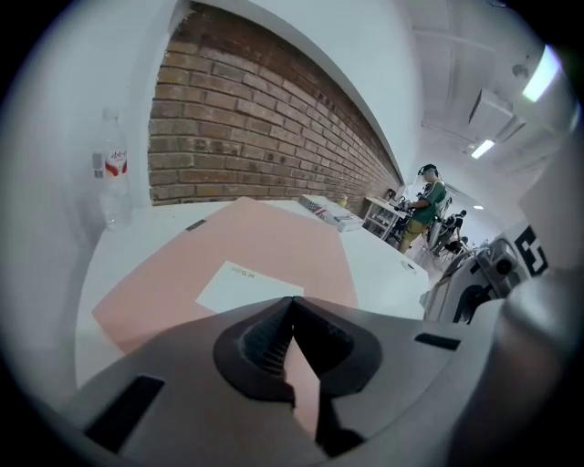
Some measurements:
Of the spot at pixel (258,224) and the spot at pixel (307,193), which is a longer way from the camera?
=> the spot at pixel (307,193)
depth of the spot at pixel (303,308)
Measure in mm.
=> 93 mm
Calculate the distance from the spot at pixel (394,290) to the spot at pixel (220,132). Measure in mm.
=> 739 mm
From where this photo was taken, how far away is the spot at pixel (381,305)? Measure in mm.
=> 217 mm
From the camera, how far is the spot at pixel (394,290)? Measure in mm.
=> 261 mm
